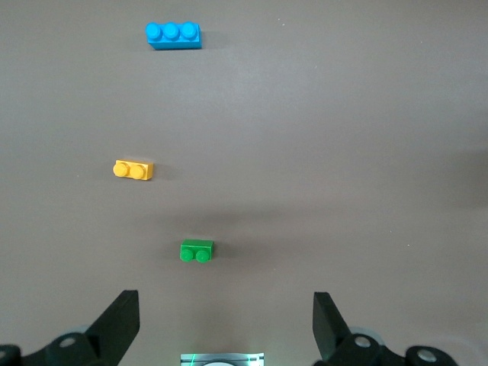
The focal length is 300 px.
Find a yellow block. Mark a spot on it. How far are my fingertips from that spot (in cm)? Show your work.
Where the fingertips would meet: pixel (227, 298), depth: about 16.4 cm
Yellow block: pixel (133, 169), depth: about 56.6 cm
Forward = object depth - fingertip depth = 56.6 - 16.4 = 40.2 cm
Right of the fingertips: about -20.7 cm
Down from the fingertips: about -9.4 cm
Distance = sqrt(forward^2 + right^2 + down^2) = sqrt(40.2^2 + (-20.7)^2 + (-9.4)^2) = 46.2 cm
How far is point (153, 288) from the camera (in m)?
0.660
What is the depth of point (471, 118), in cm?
60.7
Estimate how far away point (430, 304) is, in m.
0.681
